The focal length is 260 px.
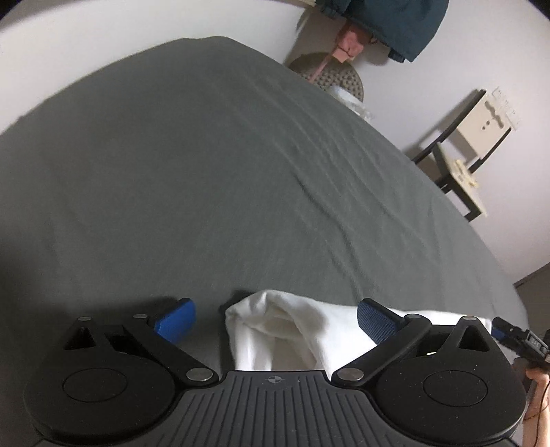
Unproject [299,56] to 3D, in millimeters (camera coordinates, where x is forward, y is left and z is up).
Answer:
(1258, -149, 1085)

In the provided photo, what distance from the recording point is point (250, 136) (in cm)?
21.9

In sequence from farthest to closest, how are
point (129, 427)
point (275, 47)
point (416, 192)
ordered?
1. point (275, 47)
2. point (416, 192)
3. point (129, 427)

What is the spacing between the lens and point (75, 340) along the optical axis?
0.065 metres

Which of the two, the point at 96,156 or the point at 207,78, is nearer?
the point at 96,156

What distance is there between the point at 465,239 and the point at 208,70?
1.481 feet

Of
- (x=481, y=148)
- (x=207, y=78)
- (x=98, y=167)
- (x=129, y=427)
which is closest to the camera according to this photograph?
(x=129, y=427)

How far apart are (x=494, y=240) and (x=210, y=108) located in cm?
246.9

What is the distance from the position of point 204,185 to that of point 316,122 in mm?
175

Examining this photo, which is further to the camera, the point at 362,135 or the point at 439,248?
the point at 362,135

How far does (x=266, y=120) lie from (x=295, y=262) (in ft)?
0.509

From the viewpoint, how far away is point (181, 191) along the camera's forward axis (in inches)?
6.40

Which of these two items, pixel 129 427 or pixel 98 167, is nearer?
pixel 129 427

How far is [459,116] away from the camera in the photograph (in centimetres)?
120.1

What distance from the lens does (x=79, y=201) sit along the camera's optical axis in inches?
4.93

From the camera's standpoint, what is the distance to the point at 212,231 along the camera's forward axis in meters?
0.158

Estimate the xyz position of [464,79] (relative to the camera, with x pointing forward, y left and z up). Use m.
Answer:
(1.019, -1.155, 0.970)

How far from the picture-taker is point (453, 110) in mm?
1201

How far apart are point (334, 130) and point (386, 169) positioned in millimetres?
83

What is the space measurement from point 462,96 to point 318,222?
170.2cm

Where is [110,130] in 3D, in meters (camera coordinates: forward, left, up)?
(0.159, 0.128, 0.084)

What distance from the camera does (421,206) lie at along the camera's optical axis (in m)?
0.296

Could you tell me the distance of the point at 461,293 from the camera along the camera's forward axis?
247 mm
